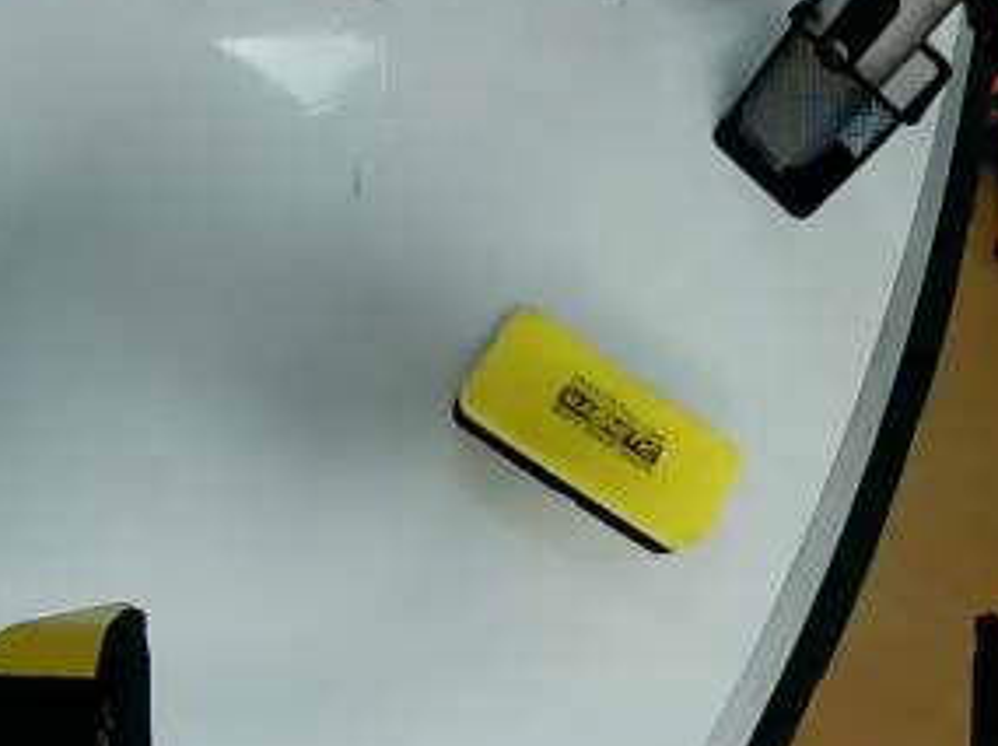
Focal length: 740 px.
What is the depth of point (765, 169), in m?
0.390
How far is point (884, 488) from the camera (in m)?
0.336
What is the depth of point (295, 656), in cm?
23.5
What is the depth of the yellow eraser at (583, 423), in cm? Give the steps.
Actual size: about 10.8 cm
Edges: (486, 358), (716, 511)
Size in the image = sqrt((716 - 486)^2 + (511 - 358)^2) = 276 px
Depth = focal length * actual size / size in the image = 740 * 10.8 / 276 = 29.0 cm
